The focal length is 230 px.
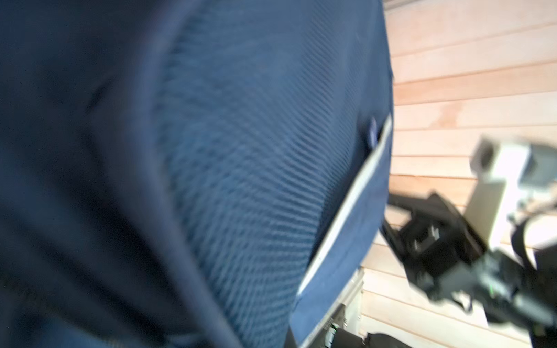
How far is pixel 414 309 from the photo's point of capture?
0.685 meters

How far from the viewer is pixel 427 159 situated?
26.56 inches

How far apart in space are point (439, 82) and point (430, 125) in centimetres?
10.3

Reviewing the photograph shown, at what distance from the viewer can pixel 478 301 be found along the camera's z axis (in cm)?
24.2

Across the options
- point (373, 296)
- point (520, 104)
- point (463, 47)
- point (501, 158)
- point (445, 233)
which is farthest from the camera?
point (373, 296)

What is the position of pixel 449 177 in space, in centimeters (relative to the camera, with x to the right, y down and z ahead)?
(45.1, 1.2, 64.9)

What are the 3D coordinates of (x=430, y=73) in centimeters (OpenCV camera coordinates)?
(40.5, -25.0, 67.1)

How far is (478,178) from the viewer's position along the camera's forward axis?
8.74 inches

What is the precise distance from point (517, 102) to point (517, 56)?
9.6cm

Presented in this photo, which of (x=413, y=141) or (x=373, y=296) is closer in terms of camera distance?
(x=413, y=141)

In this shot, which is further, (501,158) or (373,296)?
(373,296)

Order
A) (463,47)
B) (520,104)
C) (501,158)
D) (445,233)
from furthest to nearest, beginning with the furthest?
(463,47)
(520,104)
(445,233)
(501,158)

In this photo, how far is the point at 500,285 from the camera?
22.9cm

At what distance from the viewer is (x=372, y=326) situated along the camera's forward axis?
2.449 ft

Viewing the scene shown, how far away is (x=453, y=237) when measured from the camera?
22.4 centimetres

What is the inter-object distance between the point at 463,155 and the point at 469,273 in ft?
1.778

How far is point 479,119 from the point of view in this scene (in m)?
0.620

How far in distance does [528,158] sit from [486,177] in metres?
0.027

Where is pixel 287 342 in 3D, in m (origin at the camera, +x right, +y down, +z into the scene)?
(0.003, 0.047, 0.067)

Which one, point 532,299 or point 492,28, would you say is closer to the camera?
point 532,299

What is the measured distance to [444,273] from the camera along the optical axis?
218mm

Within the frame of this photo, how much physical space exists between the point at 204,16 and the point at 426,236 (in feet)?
0.870

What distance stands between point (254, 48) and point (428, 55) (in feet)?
2.594
